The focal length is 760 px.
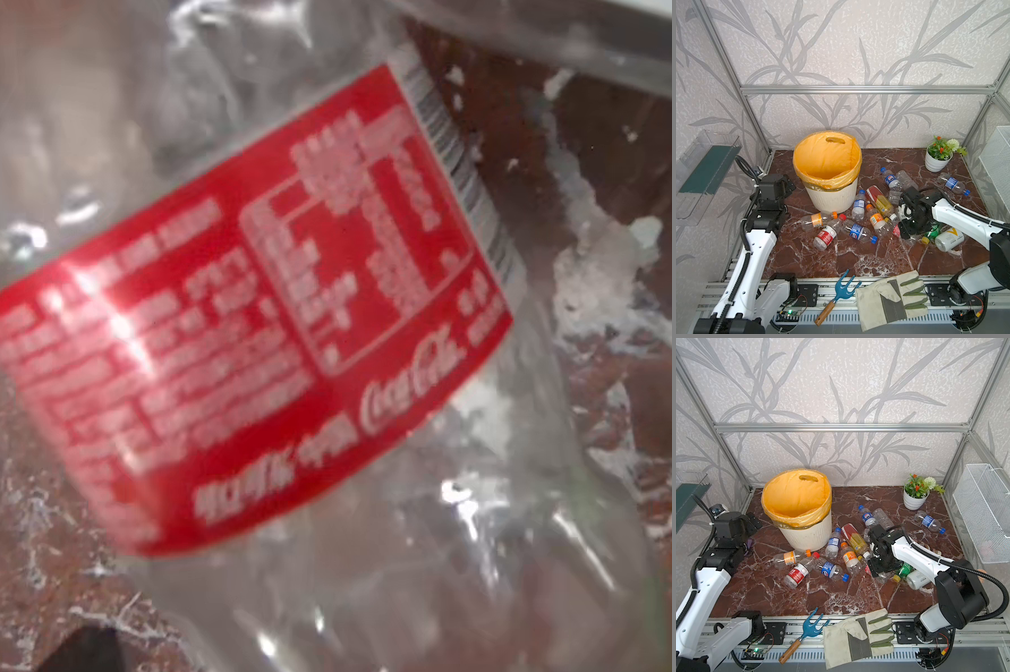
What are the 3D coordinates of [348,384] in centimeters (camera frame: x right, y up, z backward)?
(0.1, -0.4, -7.7)

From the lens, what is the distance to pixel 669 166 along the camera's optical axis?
0.375 feet

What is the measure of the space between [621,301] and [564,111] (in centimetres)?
3.3

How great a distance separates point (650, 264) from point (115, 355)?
0.087m

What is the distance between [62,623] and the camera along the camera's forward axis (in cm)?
18.9

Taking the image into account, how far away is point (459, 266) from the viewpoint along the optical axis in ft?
0.264

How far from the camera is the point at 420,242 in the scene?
0.079 meters

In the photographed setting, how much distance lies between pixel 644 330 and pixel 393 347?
0.228ft

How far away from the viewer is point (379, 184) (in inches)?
3.05

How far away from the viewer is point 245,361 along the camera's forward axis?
75 mm

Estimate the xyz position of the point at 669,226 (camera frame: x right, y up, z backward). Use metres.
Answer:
(0.054, 0.017, -0.119)

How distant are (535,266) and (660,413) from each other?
0.118 ft

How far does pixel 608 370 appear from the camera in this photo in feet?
0.439

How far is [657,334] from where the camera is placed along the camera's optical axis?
0.423ft

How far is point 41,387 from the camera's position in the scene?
0.272 feet

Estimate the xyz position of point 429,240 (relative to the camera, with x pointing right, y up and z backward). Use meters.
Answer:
(0.010, 0.010, -0.079)
